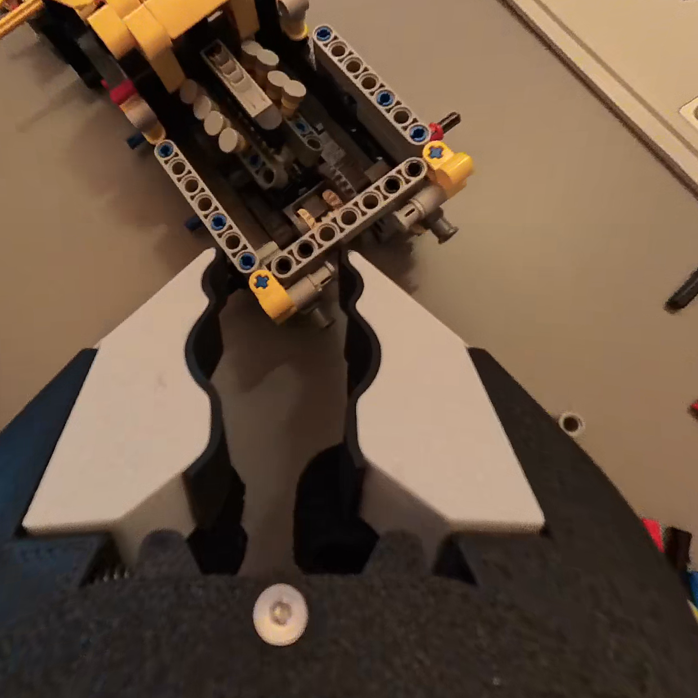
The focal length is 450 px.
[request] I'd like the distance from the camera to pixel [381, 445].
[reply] 0.077 meters
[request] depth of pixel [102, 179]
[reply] 0.177 meters
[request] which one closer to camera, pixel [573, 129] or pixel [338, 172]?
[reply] Pixel [338, 172]
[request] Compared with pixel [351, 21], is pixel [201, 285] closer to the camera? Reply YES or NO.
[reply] YES
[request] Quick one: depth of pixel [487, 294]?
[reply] 0.171 meters
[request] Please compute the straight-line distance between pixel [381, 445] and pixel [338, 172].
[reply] 0.103 meters
